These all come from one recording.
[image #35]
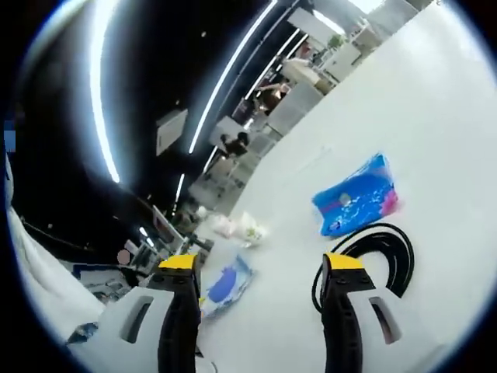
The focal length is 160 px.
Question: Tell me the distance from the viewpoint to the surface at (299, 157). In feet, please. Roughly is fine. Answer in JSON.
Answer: {"estimate_ft": 2}

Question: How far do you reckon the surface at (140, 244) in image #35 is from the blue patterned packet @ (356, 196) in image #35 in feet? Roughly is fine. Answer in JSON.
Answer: {"estimate_ft": 17}

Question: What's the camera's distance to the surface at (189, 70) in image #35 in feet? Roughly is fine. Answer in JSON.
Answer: {"estimate_ft": 8}

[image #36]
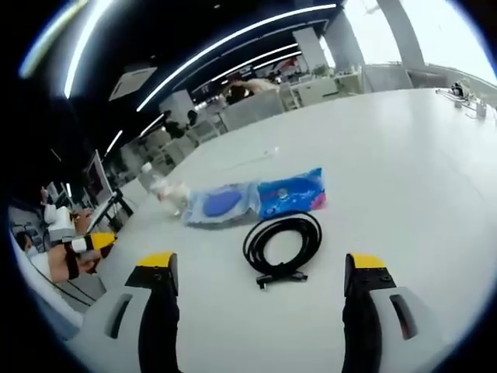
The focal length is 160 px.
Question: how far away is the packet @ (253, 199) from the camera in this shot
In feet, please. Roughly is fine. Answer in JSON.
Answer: {"estimate_ft": 1}

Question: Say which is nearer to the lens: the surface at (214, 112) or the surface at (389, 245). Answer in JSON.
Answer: {"estimate": "surface at (389, 245)"}

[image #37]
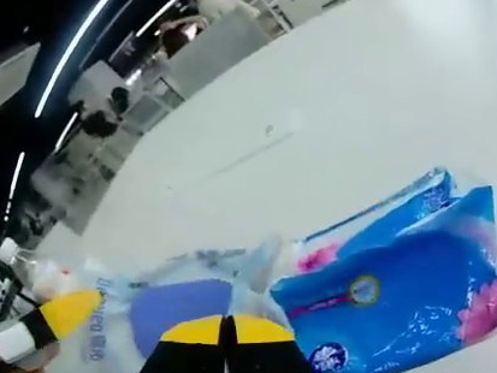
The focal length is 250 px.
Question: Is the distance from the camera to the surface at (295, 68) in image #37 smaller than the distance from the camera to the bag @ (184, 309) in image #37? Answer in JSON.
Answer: {"estimate": false}

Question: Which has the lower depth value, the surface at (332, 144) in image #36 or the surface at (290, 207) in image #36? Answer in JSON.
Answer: {"estimate": "surface at (290, 207) in image #36"}

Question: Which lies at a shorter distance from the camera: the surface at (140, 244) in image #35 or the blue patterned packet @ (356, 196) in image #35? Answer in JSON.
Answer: {"estimate": "blue patterned packet @ (356, 196) in image #35"}

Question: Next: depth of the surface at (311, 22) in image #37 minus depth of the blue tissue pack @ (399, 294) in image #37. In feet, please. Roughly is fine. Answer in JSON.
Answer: {"estimate_ft": 2}

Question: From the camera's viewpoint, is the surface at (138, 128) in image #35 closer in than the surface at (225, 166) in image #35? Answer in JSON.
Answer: {"estimate": true}

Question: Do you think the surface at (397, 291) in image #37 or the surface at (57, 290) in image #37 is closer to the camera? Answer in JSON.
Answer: {"estimate": "surface at (397, 291) in image #37"}

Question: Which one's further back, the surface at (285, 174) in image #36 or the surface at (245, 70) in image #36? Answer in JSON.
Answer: {"estimate": "surface at (245, 70) in image #36"}

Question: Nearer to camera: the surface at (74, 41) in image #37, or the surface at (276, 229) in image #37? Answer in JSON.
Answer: {"estimate": "surface at (276, 229) in image #37"}

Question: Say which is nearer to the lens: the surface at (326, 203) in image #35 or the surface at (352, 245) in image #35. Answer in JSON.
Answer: {"estimate": "surface at (352, 245) in image #35"}

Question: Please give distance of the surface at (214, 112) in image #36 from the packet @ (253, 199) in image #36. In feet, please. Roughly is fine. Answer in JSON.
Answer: {"estimate_ft": 12}

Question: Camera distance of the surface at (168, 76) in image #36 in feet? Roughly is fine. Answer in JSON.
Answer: {"estimate_ft": 11}

